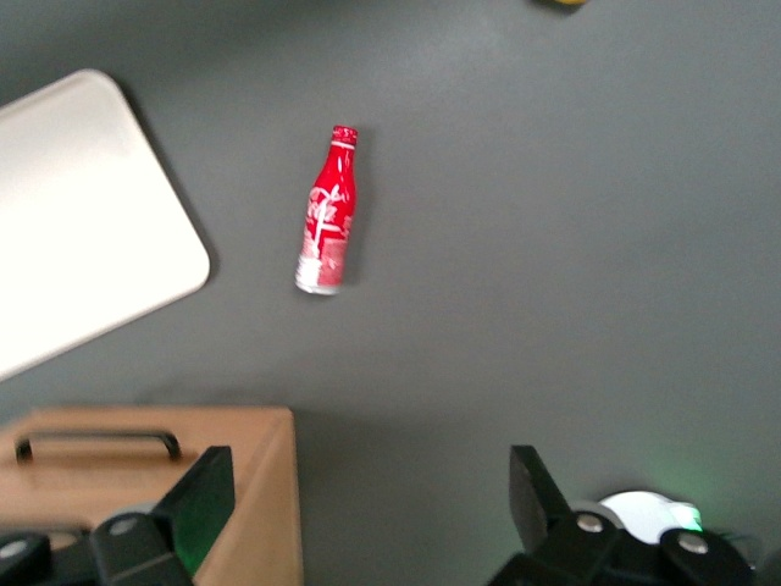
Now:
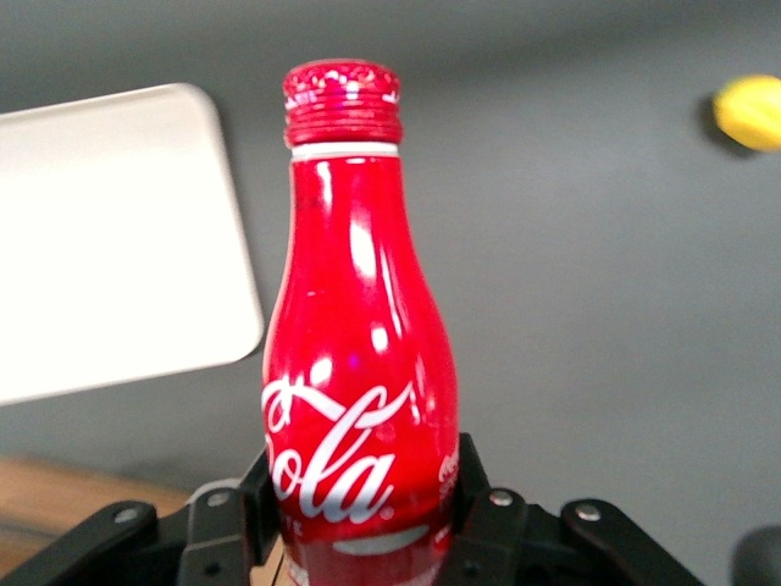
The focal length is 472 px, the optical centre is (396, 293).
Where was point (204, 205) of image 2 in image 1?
[134, 167]
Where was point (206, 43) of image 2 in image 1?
[93, 27]
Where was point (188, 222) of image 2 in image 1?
[126, 184]
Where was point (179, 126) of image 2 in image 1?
[94, 105]
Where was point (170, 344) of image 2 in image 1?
[143, 289]
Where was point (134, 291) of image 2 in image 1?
[102, 252]
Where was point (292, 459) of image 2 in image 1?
moved
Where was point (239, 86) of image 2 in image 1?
[131, 57]
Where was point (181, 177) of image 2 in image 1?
[109, 148]
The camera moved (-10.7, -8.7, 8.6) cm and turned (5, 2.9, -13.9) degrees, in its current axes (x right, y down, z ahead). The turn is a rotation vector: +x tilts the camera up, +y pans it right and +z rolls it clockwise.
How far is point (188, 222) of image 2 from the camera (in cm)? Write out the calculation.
Same point in image 1: (126, 184)
Lens distortion: small
Corrected for the turn = (126, 184) rotated by (-5, -2.9, 13.9) degrees = (130, 159)
Disparity in y = 159 - 222 = -63 px
Pixels from centre = 159 - 293 = -134 px
Depth = (focal length · move down - pixels from centre · move ahead) / disparity = (472 · (-8.7) - (-134) · 8.6) / (-63) = (-4106.4 - (-1152.4)) / (-63) = -2954 / (-63) = 46.9 cm
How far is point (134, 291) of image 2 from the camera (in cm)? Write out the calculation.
Same point in image 1: (102, 252)
Lens distortion: small
Corrected for the turn = (102, 252) rotated by (-5, -2.9, 13.9) degrees = (85, 218)
Disparity in y = 218 - 291 = -73 px
Pixels from centre = 218 - 293 = -75 px
Depth = (focal length · move down - pixels from centre · move ahead) / disparity = (472 · (-8.7) - (-75) · 8.6) / (-73) = (-4106.4 - (-645)) / (-73) = -3461.4 / (-73) = 47.4 cm
